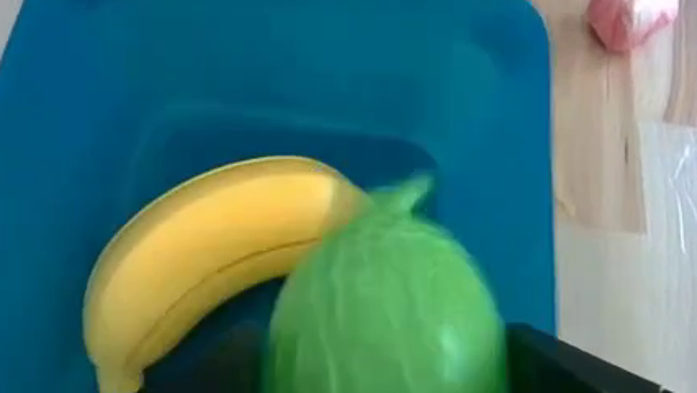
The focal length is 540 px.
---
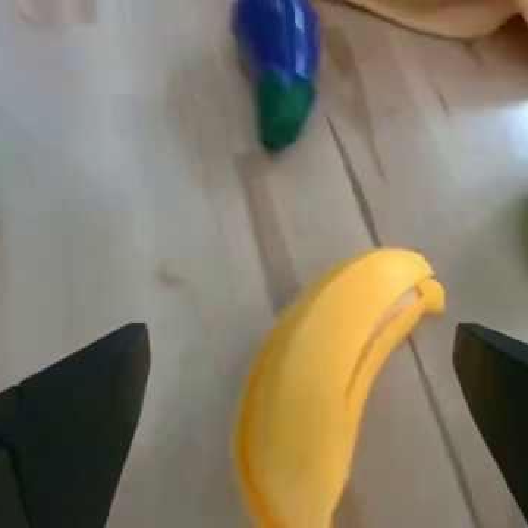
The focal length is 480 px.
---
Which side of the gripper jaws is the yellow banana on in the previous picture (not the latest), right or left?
left
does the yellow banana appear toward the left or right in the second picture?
right
